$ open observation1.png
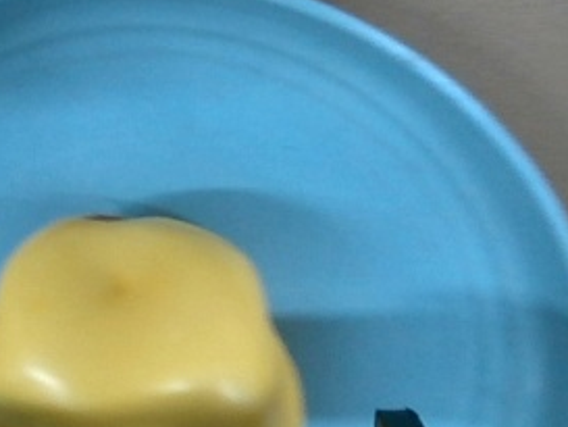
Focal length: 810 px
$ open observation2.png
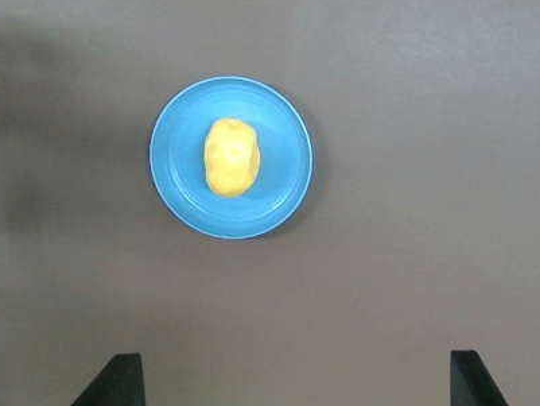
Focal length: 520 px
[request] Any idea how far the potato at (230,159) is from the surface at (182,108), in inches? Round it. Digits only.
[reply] 4
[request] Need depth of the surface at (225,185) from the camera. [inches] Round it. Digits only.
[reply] 25
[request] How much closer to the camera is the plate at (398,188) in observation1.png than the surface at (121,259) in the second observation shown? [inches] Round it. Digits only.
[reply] 21
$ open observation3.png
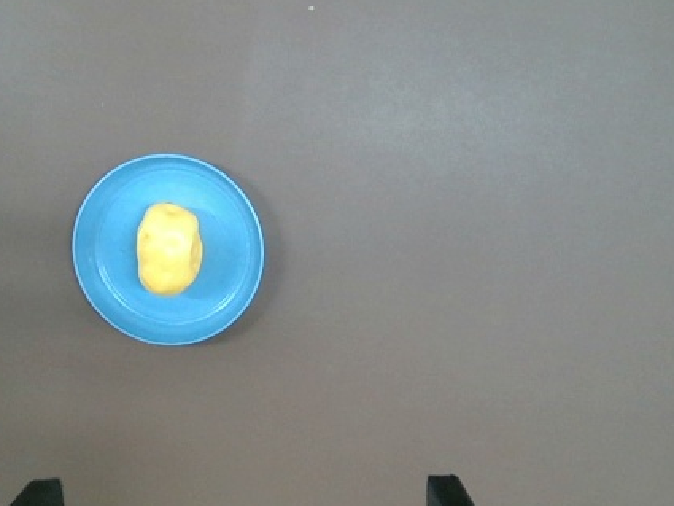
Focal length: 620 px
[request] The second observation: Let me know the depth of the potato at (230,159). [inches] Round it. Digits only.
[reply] 24
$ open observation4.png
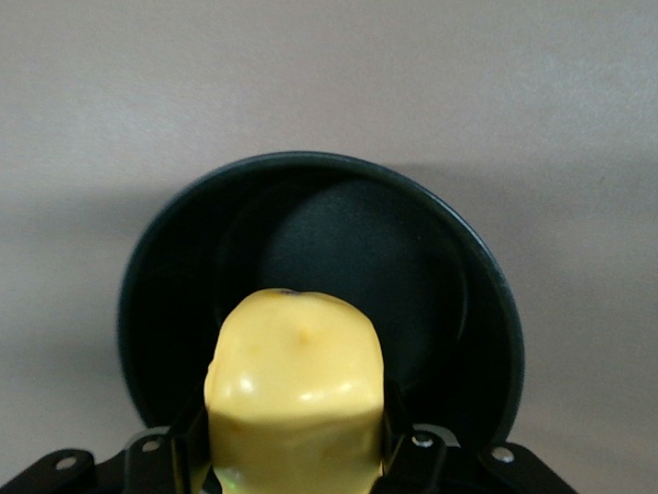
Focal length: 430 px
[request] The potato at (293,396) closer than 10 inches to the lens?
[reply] Yes.
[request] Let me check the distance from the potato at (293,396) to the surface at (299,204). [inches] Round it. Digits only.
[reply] 5
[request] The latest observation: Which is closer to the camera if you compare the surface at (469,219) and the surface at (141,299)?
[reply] surface at (141,299)
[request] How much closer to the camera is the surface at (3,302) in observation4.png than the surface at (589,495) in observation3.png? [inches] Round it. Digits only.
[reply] 16
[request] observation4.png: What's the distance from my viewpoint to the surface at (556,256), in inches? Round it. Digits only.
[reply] 9
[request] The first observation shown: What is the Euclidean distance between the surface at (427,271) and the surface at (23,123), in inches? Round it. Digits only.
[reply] 4
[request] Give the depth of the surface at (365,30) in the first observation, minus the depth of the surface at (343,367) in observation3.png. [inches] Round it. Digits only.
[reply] -20
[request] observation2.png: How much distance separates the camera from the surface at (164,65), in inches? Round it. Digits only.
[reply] 26
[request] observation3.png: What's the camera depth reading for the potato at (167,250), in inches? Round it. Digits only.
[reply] 23
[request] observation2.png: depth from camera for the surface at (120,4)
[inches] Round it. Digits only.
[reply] 25
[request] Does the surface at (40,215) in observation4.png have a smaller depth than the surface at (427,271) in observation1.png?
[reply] No.
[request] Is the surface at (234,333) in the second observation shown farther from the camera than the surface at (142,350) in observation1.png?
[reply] Yes.
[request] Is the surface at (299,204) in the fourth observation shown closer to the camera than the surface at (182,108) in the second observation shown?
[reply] Yes.
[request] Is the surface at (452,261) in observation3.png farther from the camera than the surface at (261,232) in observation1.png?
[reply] Yes.
